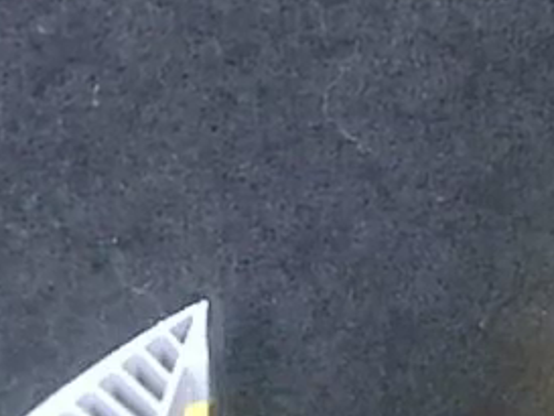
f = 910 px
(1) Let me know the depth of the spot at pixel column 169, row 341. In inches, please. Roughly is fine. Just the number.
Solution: 5
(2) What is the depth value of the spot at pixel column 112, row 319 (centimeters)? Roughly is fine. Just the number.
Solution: 14
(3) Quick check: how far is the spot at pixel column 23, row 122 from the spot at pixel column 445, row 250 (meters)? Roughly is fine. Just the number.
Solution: 0.07
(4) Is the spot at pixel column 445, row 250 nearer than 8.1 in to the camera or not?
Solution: Yes
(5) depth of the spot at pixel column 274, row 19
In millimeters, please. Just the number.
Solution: 153
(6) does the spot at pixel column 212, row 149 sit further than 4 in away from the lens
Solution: Yes
